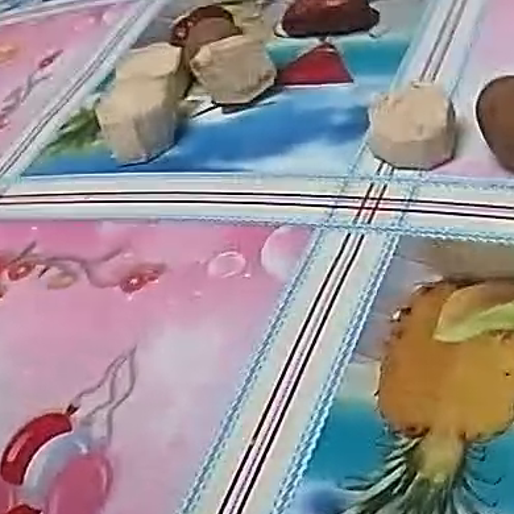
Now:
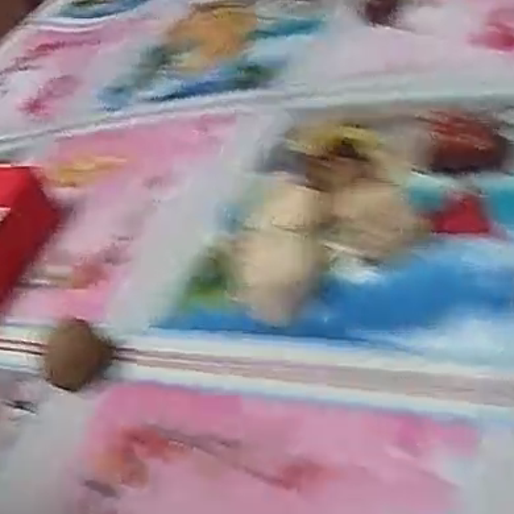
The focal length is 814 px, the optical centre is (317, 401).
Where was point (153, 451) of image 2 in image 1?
[8, 272]
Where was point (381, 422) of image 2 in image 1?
[220, 233]
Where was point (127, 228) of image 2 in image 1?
[12, 100]
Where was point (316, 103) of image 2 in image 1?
out of view
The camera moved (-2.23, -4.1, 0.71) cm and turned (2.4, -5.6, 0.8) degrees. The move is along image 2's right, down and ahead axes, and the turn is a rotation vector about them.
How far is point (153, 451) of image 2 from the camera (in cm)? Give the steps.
In image 1: (8, 272)
Lens distortion: too large to triangulate
Depth ≈ 22.8 cm
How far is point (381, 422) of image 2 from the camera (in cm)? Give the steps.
In image 1: (220, 233)
Lens distortion: small
Corrected for the turn = (220, 233) rotated by (-2.4, 5.6, -0.8) degrees = (298, 270)
Disparity in y = 270 − 422 = -152 px
Pixels from centre = 270 − 401 = -131 px
Depth = (focal length × move down − pixels from centre × move ahead) ÷ disparity = (814 × (-4.1) − (-131) × 0.71) ÷ (-152) = (-3337.4 − (-93.01)) ÷ (-152) = -3244.39 ÷ (-152) = 21.3 cm
